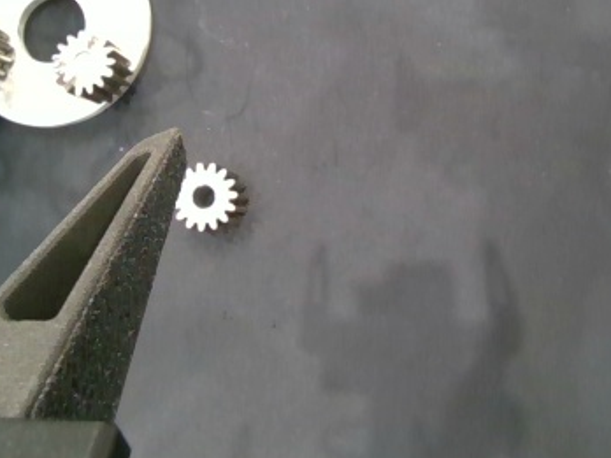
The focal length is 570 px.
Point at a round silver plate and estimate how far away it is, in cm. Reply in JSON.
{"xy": [32, 100], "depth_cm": 38.7}
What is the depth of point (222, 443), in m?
0.352
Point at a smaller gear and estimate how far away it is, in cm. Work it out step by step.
Pixel: (211, 206)
Opposite edges: (202, 230), (223, 168)
Apparent size = √((223 − 202)² + (230 − 168)²) = 65 px
True size ≈ 3.9 cm
Depth = focal length × true size / apparent size = 570 × 3.9 / 65 = 34.2 cm
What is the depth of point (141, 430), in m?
0.358
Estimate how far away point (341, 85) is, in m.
0.374
